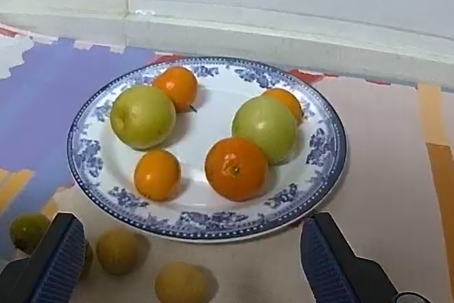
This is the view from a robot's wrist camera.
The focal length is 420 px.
1. The green fruit at (142, 114) wider than 28 mm? Answer in JSON.
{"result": true}
2. Getting the plate at (101, 164) to the larger orange at (234, 161) means moving it which way on screen, right or left? Answer in JSON.
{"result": "right"}
3. Would the larger orange at (234, 161) be too wide for fingers opened to 70 mm? Answer in JSON.
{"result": false}
4. Taking the larger orange at (234, 161) as the fixed target, in which direction, right or left, must the green fruit at (142, 114) travel within the frame? Answer in JSON.
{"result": "right"}
5. Direction in the image for moving the plate at (101, 164) to the green fruit at (142, 114)? Answer up or down. Answer in JSON.
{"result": "up"}
6. To reach the larger orange at (234, 161) in this image, which way should the green fruit at (142, 114) go vertically? Answer in JSON.
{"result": "down"}
